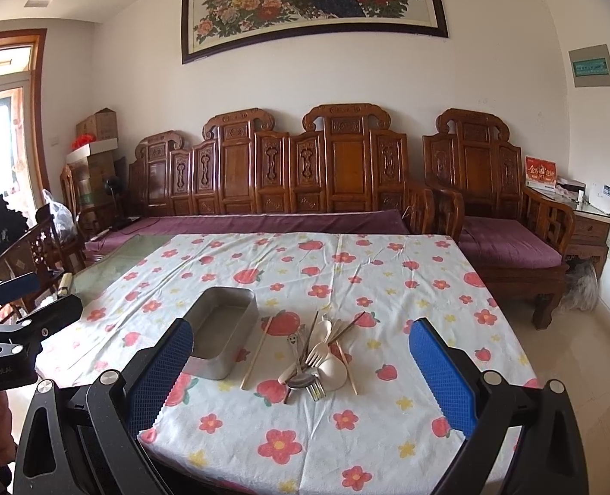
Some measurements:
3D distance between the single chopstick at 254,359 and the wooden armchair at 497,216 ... 159 centimeters
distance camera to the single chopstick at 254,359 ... 44 centimeters
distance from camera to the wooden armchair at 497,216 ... 131 centimeters
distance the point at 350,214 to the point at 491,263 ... 79 centimeters
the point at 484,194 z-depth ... 131 centimeters
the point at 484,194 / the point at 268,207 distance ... 135 centimeters
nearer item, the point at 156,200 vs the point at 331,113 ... the point at 331,113
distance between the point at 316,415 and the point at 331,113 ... 151 centimeters
